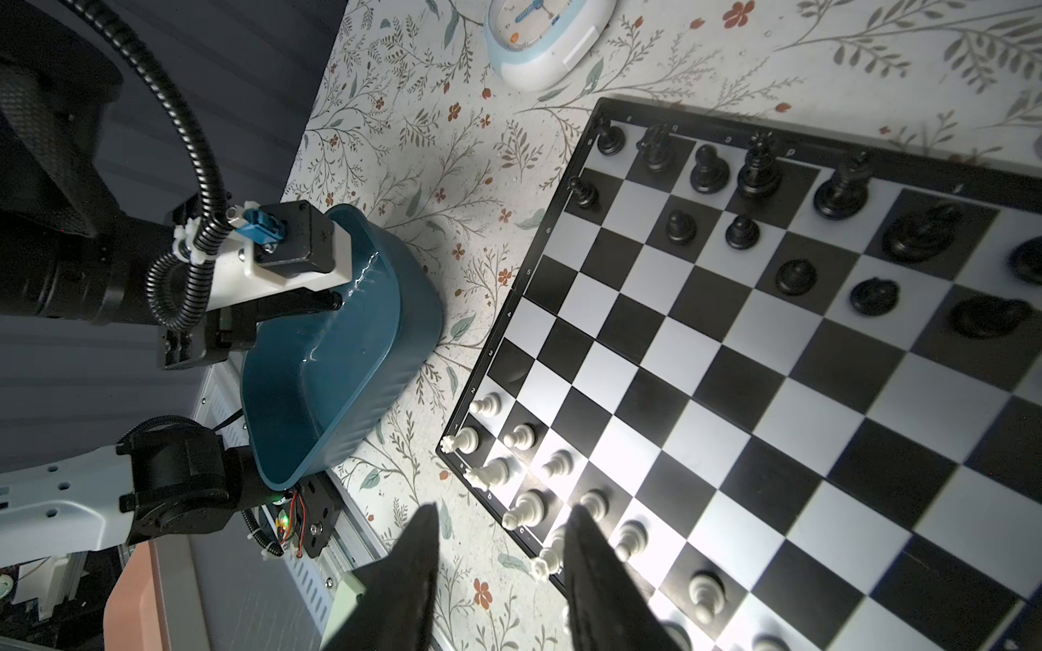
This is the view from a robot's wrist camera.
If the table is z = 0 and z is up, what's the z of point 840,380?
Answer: 0.017 meters.
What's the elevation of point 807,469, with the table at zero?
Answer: 0.017 meters.
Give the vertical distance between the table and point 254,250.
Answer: 0.166 meters.
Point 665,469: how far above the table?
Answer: 0.017 meters.
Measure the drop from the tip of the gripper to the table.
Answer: 0.165 meters.
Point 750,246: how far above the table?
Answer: 0.019 meters.
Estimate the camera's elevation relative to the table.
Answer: 0.249 meters.
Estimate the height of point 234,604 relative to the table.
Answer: 0.000 meters.
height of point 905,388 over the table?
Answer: 0.017 meters.
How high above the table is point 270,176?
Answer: 0.000 meters.
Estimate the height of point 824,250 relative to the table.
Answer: 0.017 meters.
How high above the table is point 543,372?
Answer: 0.016 meters.
